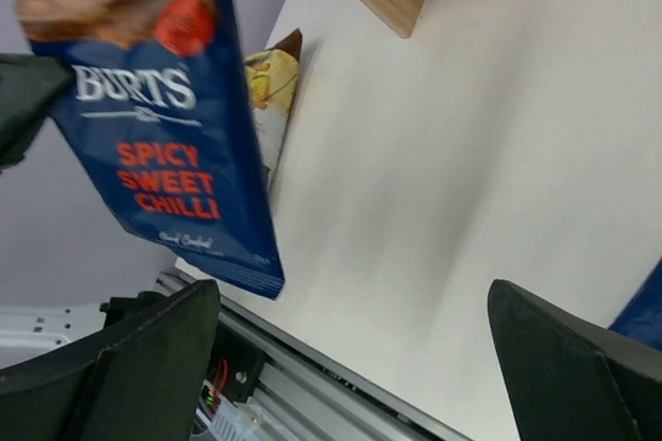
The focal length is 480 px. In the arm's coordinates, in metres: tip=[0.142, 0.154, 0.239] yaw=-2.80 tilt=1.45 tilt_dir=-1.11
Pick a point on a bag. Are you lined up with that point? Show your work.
Bag: pixel (155, 115)
Going straight down, the gripper lands at: (618, 392)
Gap right in the image: about -0.104 m
Gap up in the image: about 0.119 m
Image right, in the arm's axes = (cos(yaw), sin(yaw)) = (cos(-2.80), sin(-2.80)) = (-0.942, -0.335)
Image up, in the arm's axes = (-sin(yaw), cos(yaw)) = (0.335, -0.942)
Move = gap right * image right + gap up * image up = -0.104 * (-0.942, -0.335) + 0.119 * (0.335, -0.942) = (0.138, -0.077) m
New position = tip + move = (0.142, 0.154) + (0.138, -0.077) = (0.280, 0.077) m
Distance to move = sqrt(0.138^2 + (-0.077)^2) = 0.158 m
Lined up (within 0.02 m)? 0.158 >= 0.02, so no
